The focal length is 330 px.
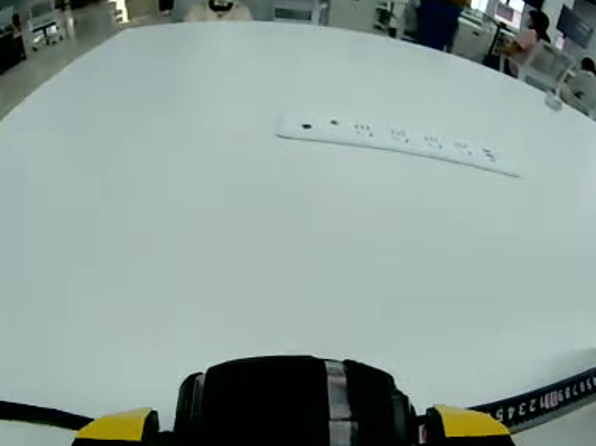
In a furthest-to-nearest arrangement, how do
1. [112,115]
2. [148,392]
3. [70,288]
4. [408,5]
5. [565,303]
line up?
[408,5]
[112,115]
[565,303]
[70,288]
[148,392]

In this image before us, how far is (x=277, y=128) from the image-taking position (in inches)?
13.04

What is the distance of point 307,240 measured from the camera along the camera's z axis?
22.8cm

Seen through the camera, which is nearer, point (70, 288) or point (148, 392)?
point (148, 392)

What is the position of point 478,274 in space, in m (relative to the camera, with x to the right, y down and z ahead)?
(0.138, 0.037, 0.223)

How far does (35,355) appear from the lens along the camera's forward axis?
5.58 inches

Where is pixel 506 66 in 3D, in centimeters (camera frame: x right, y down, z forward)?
(180.4, -143.4, 224.0)

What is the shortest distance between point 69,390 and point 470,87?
745mm

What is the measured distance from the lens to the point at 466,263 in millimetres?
229

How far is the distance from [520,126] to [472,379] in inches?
19.92

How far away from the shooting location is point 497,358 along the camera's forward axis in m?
0.174

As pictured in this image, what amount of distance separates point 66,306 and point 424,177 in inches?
12.40

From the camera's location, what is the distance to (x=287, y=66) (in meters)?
0.479

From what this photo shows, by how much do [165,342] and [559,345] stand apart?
27.7cm

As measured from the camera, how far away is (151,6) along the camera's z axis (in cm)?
400.0

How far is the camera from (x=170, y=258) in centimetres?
20.5

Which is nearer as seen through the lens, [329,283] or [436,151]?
[329,283]

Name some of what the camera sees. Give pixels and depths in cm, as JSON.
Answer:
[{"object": "tape measure", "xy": [262, 401], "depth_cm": 7.3}]
